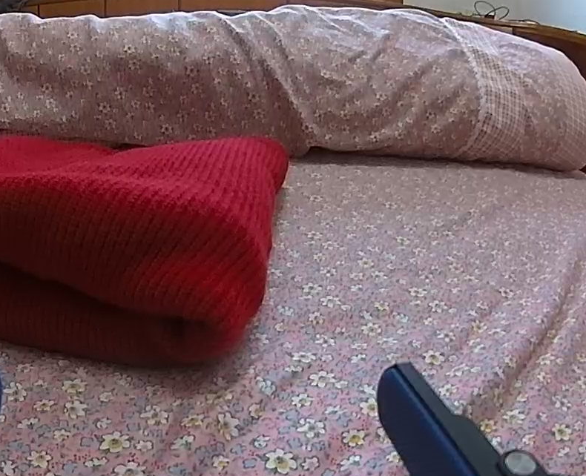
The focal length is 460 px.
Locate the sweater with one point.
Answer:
(88,231)

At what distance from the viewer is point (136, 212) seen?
0.19 m

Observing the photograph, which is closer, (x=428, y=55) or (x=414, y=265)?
(x=414, y=265)

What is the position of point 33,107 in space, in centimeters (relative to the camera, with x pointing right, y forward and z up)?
(-27.0, 41.2, 14.2)

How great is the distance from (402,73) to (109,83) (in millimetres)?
339

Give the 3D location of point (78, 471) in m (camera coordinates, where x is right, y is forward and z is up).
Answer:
(-0.078, 0.146, -0.092)

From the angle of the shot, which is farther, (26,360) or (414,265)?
(414,265)

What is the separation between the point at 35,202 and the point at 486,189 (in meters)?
0.46

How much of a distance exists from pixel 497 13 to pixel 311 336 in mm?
2525

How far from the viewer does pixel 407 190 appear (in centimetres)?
45.7

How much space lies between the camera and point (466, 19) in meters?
1.98

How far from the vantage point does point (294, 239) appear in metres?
0.34

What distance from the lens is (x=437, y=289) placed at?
0.30 meters

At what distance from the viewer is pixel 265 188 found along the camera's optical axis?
0.28 meters

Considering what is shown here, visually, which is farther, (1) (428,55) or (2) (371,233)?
(1) (428,55)

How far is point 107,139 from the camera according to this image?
0.45m

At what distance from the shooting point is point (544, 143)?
55.8 cm

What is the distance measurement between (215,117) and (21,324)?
0.33 metres
